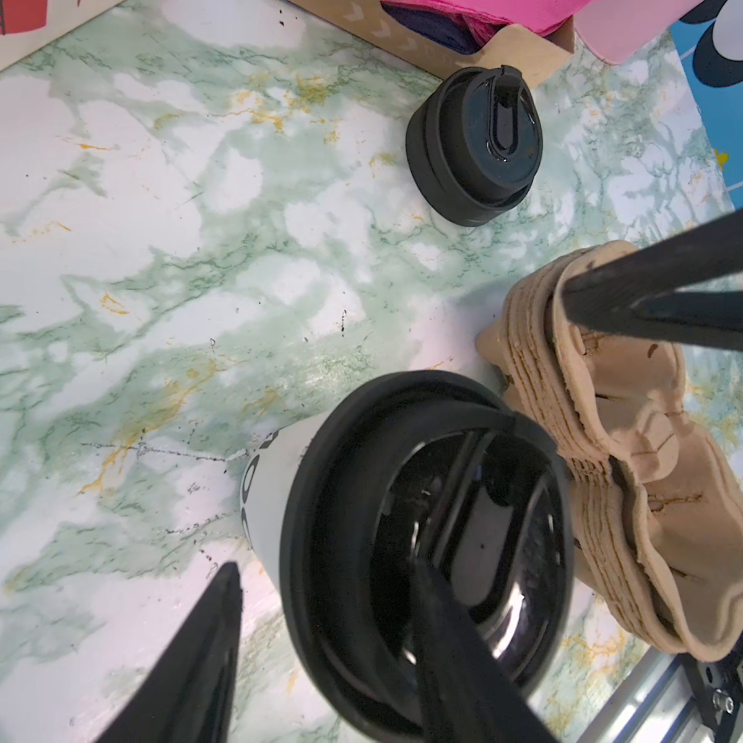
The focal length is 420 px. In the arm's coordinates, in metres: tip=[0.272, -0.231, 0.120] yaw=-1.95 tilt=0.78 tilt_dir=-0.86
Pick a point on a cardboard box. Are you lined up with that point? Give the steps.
Cardboard box: at (538, 55)
Spot straight below the gripper: (318, 584)
Error right in the picture ≈ 0.193 m
Error up in the picture ≈ 0.266 m
Picture right, in the arm's axes = (cos(yaw), sin(yaw)) = (cos(-1.95), sin(-1.95)) = (-0.370, -0.929)
Picture up, in the arm's axes = (-sin(yaw), cos(yaw)) = (0.929, -0.370)
Move = error right × picture right + error up × picture up = 0.193 × (-0.370, -0.929) + 0.266 × (0.929, -0.370) = (0.176, -0.278) m
Goal = tip + move = (0.272, -0.231) + (0.176, -0.278) = (0.448, -0.509) m
Length of the move = √(0.176² + (-0.278)²) = 0.329 m
Lined up (within 0.02 m)? 0.329 ≥ 0.02, so no
